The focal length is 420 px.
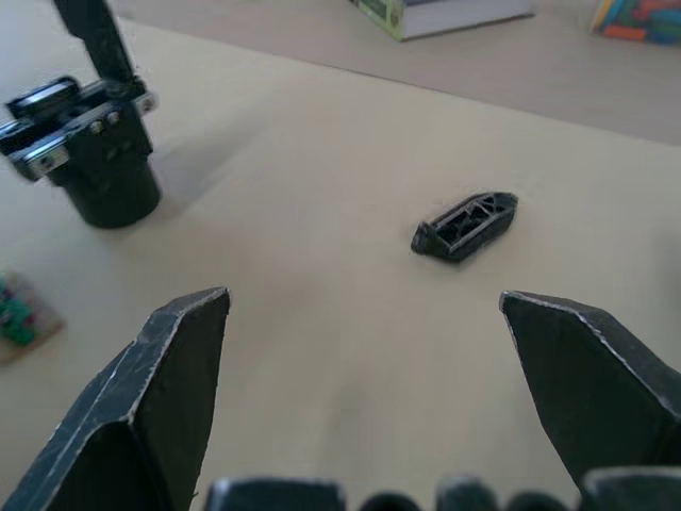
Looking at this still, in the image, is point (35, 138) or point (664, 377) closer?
point (664, 377)

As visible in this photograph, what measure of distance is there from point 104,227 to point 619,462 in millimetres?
246

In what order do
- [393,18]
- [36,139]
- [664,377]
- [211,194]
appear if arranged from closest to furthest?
[664,377], [36,139], [211,194], [393,18]

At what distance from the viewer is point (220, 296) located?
0.317 feet

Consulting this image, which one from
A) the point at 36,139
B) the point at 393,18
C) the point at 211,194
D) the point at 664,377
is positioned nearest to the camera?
the point at 664,377

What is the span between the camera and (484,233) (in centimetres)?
20.6

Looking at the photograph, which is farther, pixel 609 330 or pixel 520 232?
pixel 520 232

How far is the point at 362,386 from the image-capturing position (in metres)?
0.169

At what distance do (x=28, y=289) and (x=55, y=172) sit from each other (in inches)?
2.32

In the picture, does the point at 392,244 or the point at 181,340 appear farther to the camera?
the point at 392,244

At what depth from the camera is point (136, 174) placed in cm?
22.1

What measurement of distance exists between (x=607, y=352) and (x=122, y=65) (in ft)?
0.745

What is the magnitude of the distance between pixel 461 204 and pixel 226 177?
0.143 m

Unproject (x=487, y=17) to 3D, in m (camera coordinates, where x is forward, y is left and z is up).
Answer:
(0.411, -0.145, 0.234)

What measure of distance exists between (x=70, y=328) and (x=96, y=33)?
13.4cm

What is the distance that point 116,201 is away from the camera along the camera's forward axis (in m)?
0.221

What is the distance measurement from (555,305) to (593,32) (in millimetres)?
426

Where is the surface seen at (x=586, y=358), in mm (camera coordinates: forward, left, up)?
(72, -43, -18)

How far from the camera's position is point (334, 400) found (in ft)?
0.542

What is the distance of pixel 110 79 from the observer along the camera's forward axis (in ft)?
0.669

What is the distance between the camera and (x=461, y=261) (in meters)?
0.210

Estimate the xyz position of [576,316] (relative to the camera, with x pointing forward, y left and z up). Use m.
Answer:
(0.075, -0.043, -0.011)

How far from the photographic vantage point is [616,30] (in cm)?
38.6
